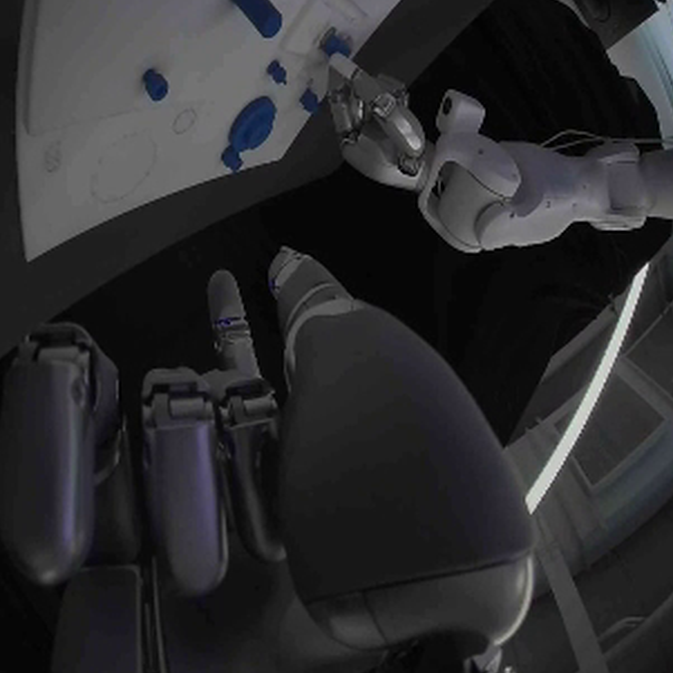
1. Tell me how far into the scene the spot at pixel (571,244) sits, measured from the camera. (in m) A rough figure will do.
~1.05 m
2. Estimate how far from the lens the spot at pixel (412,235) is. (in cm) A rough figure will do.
~94 cm
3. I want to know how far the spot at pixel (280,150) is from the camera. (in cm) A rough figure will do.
~43 cm
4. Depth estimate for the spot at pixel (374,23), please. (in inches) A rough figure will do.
~12 in
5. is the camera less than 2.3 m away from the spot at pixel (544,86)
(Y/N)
Y
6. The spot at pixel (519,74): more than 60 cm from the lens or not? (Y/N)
Y
